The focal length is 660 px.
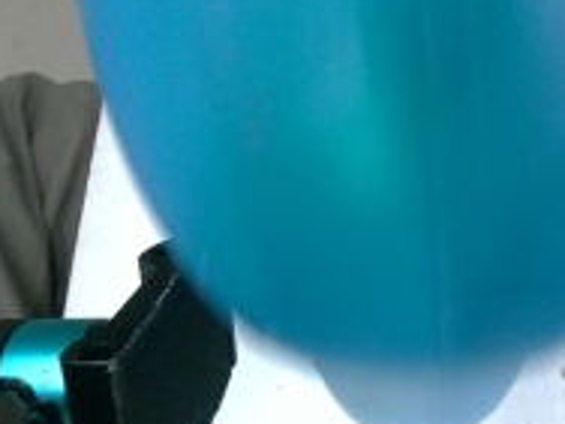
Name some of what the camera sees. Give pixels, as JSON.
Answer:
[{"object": "bottle", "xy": [395, 139]}]

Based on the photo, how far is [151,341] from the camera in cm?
7.9

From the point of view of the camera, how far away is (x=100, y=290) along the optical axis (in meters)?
0.324

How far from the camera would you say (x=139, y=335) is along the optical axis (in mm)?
77

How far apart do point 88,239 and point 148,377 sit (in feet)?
0.888

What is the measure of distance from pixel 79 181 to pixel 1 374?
0.327 metres

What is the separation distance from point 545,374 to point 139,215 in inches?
8.16

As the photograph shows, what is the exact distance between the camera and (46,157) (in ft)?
1.305

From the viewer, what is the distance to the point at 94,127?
0.413 m

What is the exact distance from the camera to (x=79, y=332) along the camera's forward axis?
81 millimetres

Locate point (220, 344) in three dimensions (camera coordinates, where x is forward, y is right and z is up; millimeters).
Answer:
(105, -9, -21)

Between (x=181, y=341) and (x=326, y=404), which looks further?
(x=326, y=404)

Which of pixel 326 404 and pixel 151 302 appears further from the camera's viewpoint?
pixel 326 404

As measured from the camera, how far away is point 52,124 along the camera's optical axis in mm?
411

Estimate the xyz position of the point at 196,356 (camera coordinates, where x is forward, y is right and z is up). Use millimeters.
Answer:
(94, -12, -20)

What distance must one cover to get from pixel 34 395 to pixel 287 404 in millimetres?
218

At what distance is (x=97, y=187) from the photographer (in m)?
0.349
